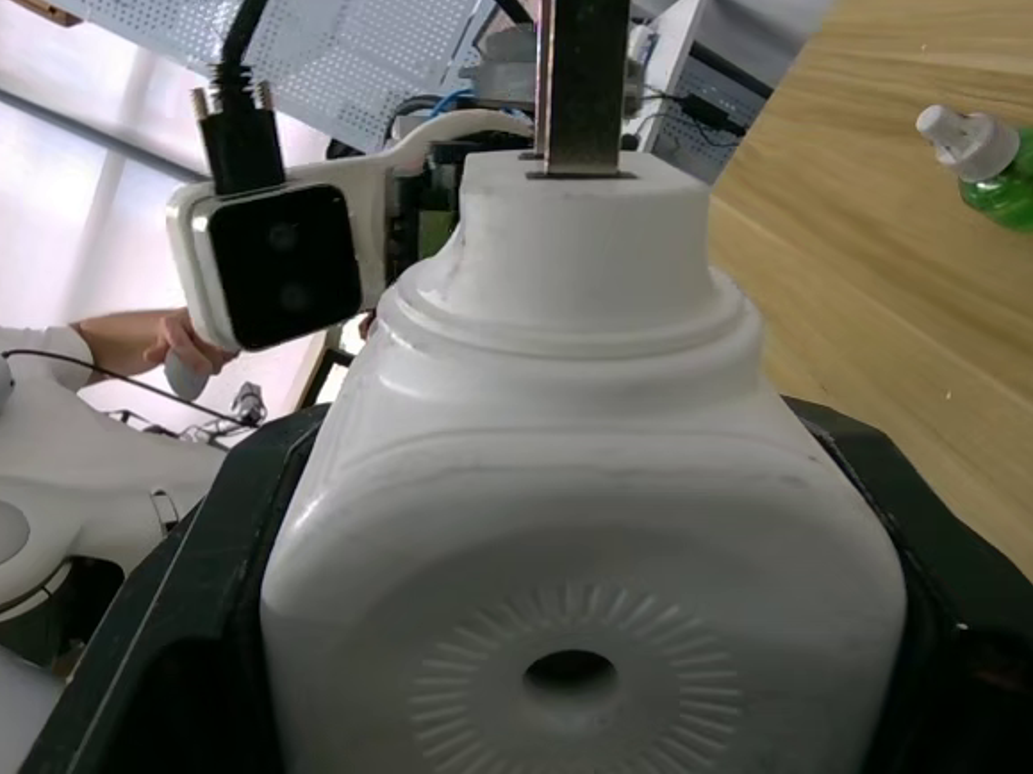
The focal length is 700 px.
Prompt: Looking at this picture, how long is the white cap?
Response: 4.4 cm

